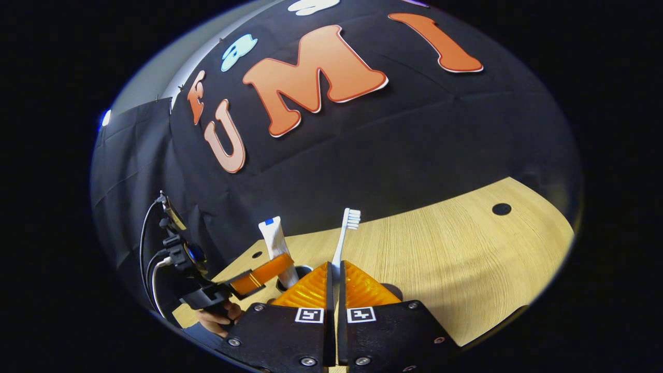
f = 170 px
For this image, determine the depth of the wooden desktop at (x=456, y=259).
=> 20.7 centimetres
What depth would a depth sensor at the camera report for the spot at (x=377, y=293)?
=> 8.5 centimetres
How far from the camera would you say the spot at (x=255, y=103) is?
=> 40.5 centimetres
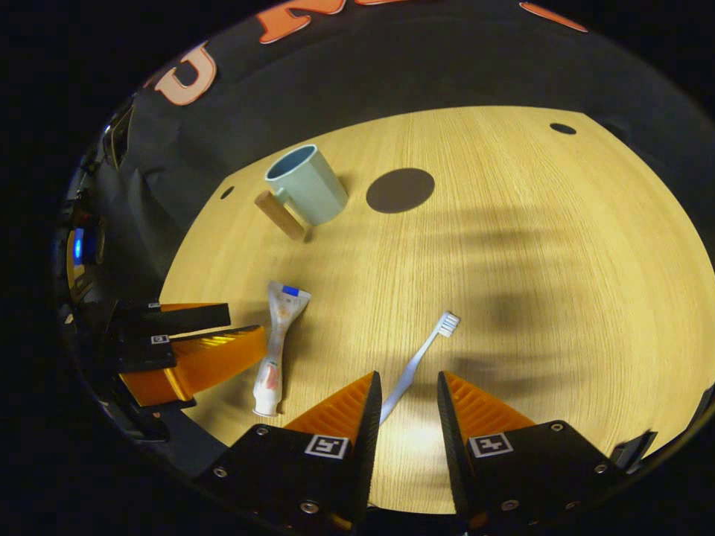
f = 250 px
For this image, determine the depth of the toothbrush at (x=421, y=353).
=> 18.6 centimetres
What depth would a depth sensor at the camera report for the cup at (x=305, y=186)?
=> 26.5 centimetres
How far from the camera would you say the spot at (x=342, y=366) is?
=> 21.1 centimetres
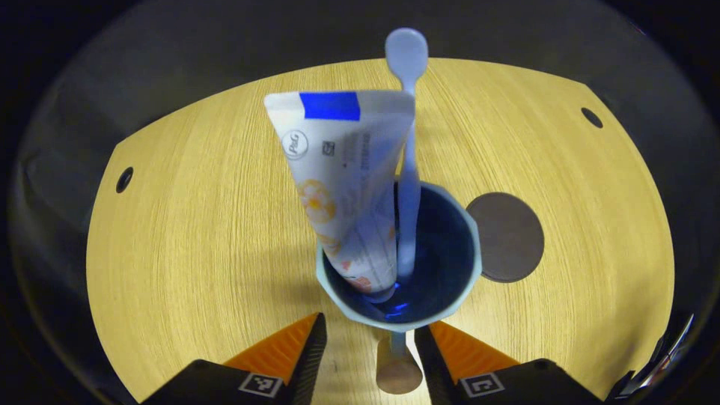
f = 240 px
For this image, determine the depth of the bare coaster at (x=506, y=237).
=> 20.3 centimetres
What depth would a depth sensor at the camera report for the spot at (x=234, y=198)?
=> 23.8 centimetres
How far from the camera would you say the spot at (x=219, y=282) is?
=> 20.3 centimetres
